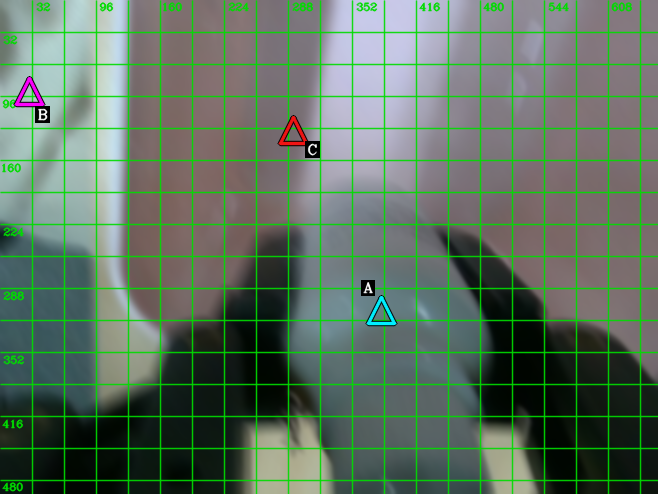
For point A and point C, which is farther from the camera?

point C

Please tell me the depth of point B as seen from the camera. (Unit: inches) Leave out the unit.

9.7

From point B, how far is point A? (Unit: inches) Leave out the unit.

10.5

